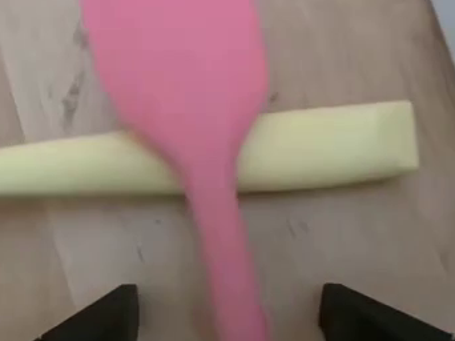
If the knife at (315, 147) were moved halfway toward the pink spatula at (174, 33), would it then be right of the pink spatula at (174, 33) in the camera's view? yes
If this photo were rotated 90 degrees counterclockwise, would the pink spatula at (174, 33) end up above or below the knife at (315, 147)? below
